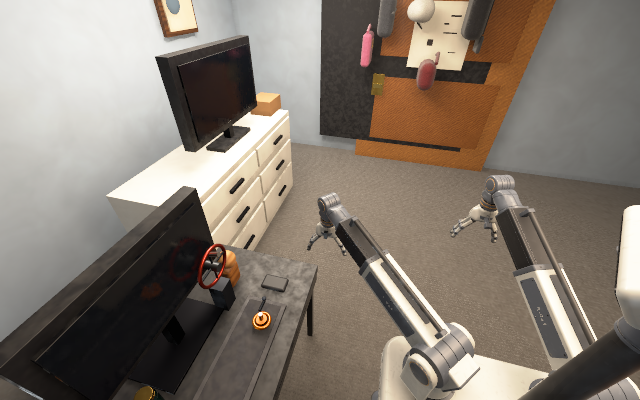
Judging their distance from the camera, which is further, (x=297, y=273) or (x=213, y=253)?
(x=297, y=273)

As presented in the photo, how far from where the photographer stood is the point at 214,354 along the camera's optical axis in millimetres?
1131

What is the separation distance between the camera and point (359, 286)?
226.0cm

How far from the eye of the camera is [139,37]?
228.9cm

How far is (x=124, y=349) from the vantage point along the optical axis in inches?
33.33

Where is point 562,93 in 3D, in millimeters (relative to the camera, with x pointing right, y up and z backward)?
(2766, 1215, -3094)

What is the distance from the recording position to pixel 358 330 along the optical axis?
6.454 ft

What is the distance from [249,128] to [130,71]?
106.5cm

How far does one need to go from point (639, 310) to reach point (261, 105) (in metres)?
2.722

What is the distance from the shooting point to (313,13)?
10.665ft

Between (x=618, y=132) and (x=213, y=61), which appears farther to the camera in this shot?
(x=618, y=132)

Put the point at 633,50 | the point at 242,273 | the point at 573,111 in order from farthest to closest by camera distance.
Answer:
the point at 573,111 > the point at 633,50 > the point at 242,273

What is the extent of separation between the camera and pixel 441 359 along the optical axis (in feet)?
2.159

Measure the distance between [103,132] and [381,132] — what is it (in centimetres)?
304.6

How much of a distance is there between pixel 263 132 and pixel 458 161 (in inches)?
108.49

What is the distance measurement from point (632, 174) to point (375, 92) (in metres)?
3.379

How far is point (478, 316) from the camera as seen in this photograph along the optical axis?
6.778 ft

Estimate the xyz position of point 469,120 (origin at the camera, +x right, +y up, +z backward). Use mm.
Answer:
(1858, 988, -3372)

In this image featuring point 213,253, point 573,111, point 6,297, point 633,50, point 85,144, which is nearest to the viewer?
point 213,253

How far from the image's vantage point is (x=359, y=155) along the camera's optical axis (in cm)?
406.0

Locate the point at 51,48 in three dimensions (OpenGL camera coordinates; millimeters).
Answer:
(-1705, 962, -1723)

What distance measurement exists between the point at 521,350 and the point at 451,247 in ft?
3.131

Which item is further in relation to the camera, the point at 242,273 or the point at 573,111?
the point at 573,111
